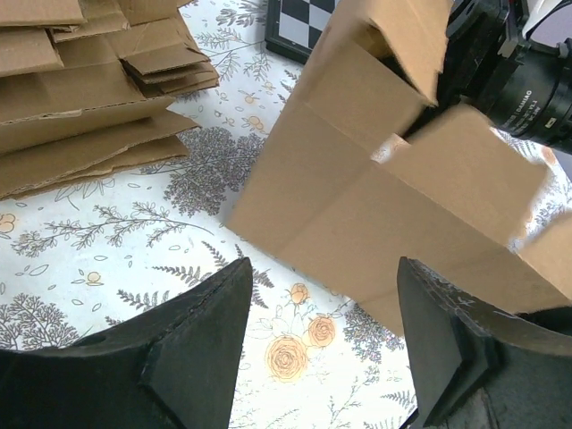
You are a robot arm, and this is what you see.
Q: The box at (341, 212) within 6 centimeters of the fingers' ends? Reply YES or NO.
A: NO
